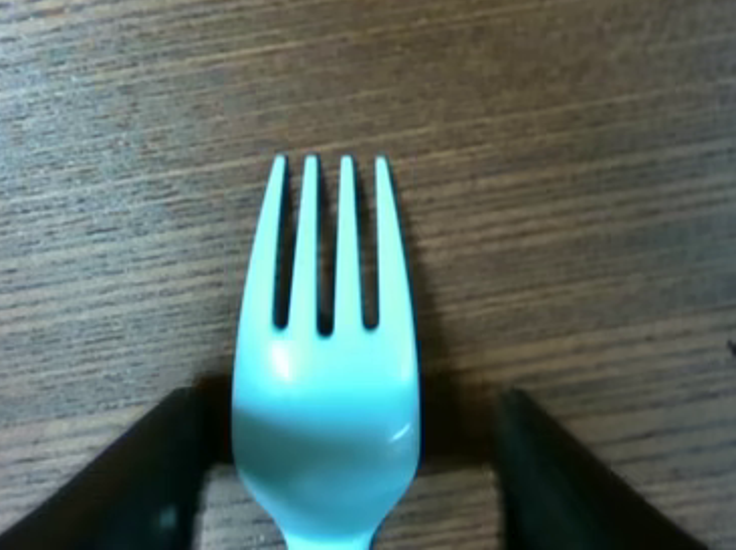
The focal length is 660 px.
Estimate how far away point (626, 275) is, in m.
0.098
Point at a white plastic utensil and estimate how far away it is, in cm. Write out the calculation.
Location: (323, 387)
Edges: (236, 353), (416, 353)
Apparent size = 416 - 236 = 180 px
True size ~ 2.6 cm
Distance from the camera = focal length * true size / apparent size = 660 * 2.6 / 180 = 9.5 cm
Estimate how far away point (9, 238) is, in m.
0.099
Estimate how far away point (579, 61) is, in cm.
9.5
